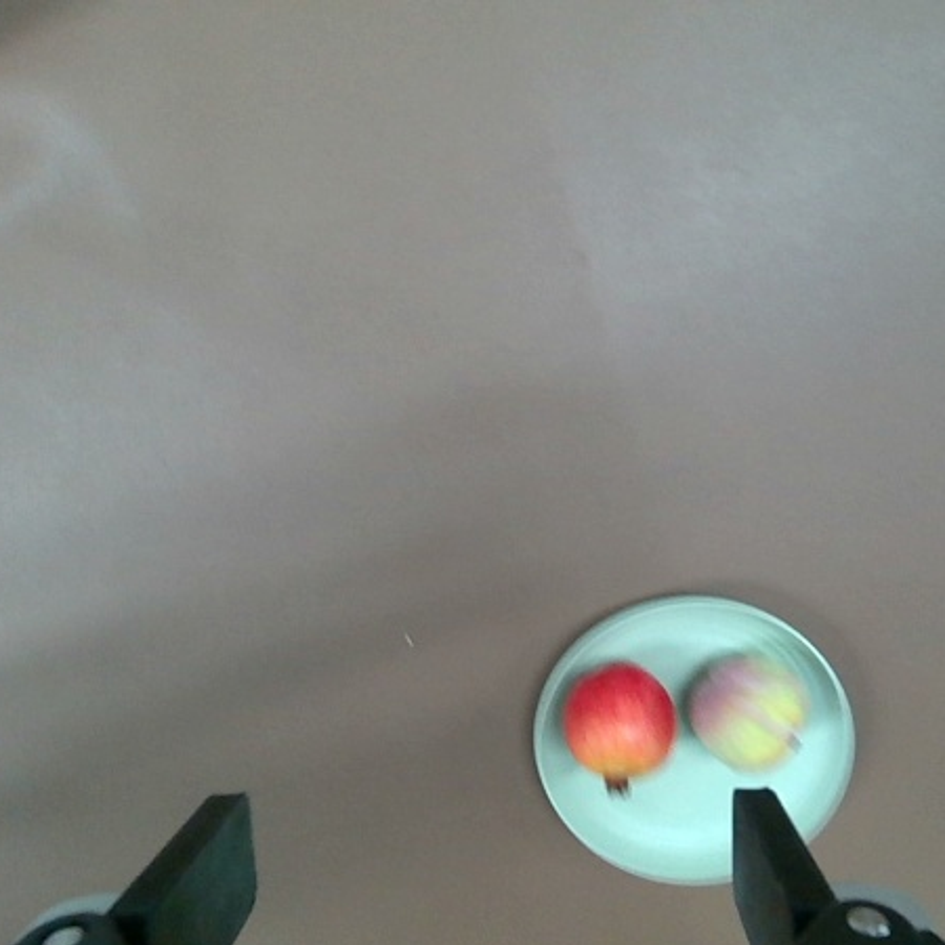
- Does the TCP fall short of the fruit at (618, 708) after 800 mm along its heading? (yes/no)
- no
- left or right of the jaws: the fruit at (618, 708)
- right
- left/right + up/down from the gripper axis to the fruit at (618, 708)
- right: 61 mm / down: 115 mm
